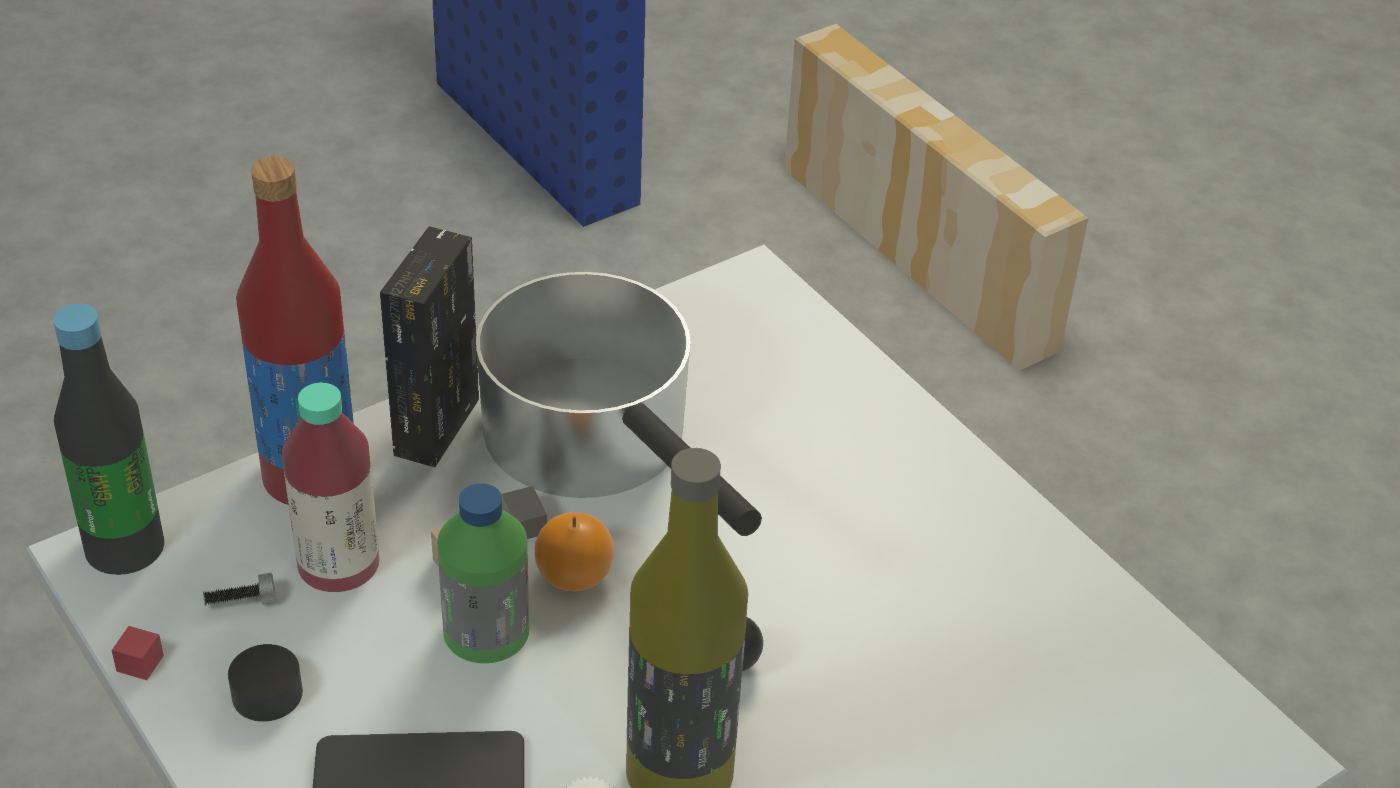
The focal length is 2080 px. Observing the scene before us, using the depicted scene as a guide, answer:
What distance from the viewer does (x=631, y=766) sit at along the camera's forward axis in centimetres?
143.4

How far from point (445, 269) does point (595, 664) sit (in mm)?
321

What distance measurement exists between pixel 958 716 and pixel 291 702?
479 mm

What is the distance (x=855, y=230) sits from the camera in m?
3.11

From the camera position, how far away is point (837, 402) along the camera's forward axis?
5.743 feet

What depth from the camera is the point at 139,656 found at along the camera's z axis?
1.49 metres

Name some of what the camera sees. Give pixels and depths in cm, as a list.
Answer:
- bolt (244, 592): 155.0 cm
- box (430, 345): 159.2 cm

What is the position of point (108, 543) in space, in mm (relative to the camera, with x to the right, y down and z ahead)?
(-441, 112, 1554)

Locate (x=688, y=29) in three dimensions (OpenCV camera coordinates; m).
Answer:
(-0.019, -0.611, 3.492)

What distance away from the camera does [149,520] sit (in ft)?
5.12

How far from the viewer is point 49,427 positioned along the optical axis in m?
2.73

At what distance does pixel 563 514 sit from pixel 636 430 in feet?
0.28

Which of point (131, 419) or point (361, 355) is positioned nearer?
point (131, 419)

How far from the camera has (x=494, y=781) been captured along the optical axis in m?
1.44

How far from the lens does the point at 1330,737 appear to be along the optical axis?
2.44 m

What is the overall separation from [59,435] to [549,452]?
367mm

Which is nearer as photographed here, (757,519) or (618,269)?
(757,519)
